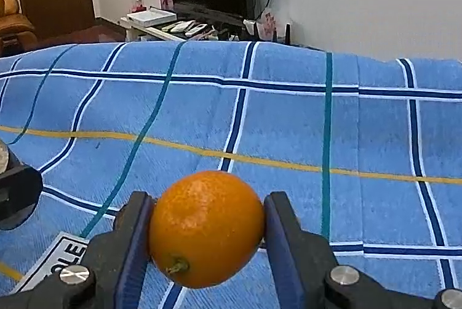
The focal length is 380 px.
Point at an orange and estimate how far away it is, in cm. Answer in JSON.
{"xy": [206, 229], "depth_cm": 10.0}
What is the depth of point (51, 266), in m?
0.21
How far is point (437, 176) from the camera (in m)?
0.25
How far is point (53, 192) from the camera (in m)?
0.28
